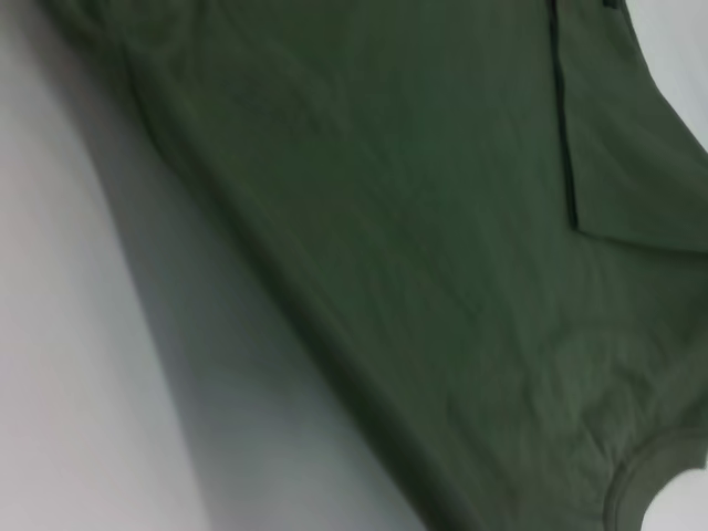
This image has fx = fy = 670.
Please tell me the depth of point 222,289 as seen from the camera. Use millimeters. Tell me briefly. 242 mm, roughly.
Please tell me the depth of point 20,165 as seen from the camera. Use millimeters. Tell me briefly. 210 mm, roughly.
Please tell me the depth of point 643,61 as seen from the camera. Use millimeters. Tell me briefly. 525 mm, roughly.
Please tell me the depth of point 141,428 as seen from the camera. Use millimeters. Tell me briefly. 209 mm, roughly.
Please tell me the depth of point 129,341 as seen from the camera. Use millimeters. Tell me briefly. 215 mm, roughly.
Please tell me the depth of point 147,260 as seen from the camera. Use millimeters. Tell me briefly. 226 mm, roughly.
